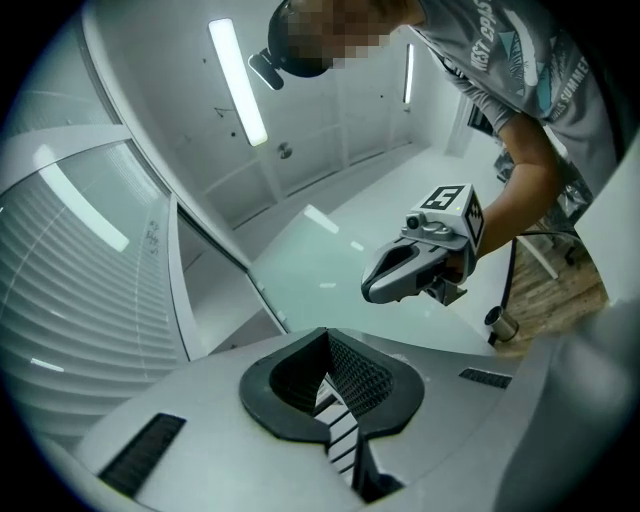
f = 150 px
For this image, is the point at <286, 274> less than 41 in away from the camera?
No.
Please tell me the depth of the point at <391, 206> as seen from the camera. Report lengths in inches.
97.2
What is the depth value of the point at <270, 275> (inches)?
58.4
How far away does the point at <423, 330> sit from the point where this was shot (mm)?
1023
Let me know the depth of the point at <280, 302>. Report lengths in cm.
135.5
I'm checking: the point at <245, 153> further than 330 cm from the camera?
No.
